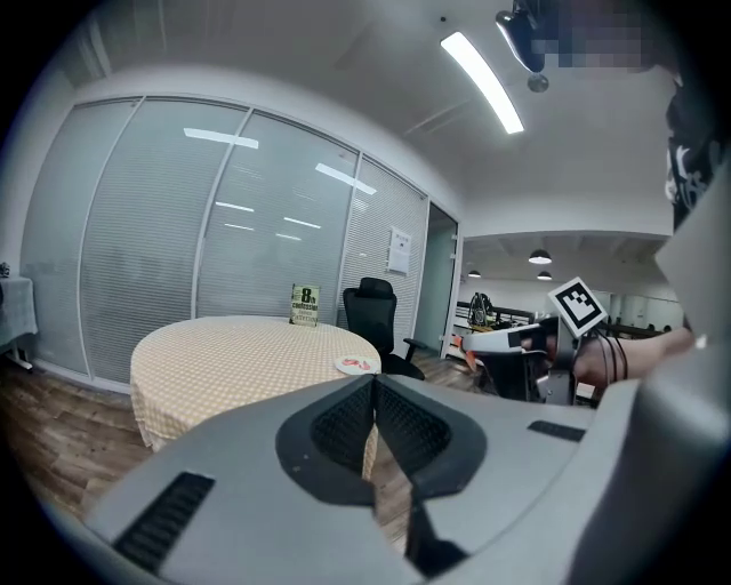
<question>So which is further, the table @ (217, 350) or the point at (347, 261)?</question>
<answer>The point at (347, 261)</answer>
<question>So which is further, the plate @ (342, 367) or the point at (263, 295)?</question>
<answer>The point at (263, 295)</answer>
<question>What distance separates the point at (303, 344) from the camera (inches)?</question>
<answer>27.9 inches</answer>
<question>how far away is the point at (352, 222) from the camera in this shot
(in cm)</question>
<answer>151.1 centimetres</answer>
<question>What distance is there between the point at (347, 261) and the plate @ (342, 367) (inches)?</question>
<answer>44.0 inches</answer>
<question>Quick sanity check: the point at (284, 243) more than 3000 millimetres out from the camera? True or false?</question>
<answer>False</answer>
